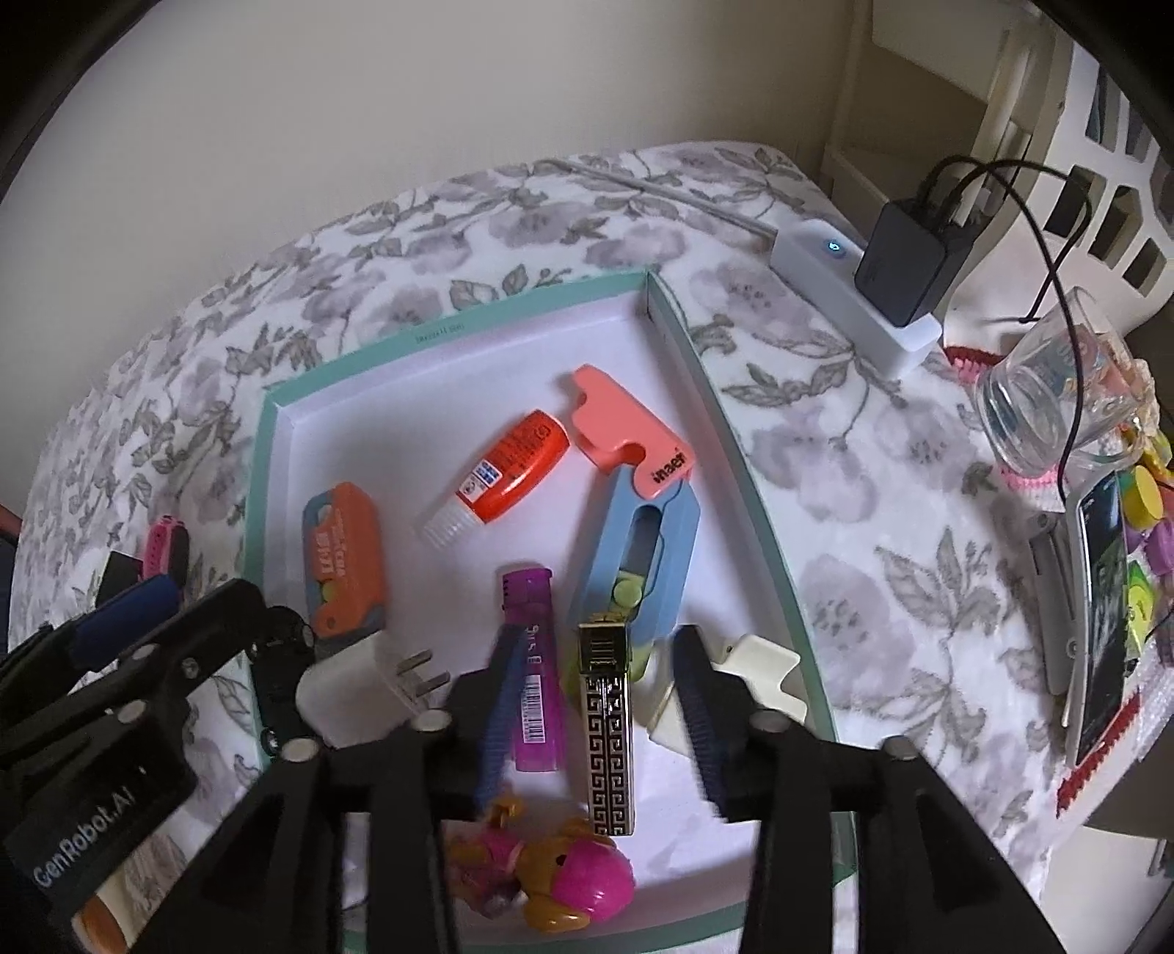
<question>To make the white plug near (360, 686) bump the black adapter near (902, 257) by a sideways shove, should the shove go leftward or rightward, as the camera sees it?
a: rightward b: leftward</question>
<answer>a: rightward</answer>
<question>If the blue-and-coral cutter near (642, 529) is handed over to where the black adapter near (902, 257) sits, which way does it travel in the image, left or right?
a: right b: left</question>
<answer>a: right</answer>
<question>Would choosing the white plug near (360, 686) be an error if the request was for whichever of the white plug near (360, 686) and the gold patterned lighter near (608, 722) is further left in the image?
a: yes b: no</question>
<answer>b: no</answer>
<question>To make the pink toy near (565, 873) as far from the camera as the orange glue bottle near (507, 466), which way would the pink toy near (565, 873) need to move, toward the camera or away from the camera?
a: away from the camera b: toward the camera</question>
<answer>a: away from the camera</answer>
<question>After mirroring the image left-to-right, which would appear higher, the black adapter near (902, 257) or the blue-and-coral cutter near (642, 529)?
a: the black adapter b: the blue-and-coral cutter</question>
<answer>a: the black adapter</answer>
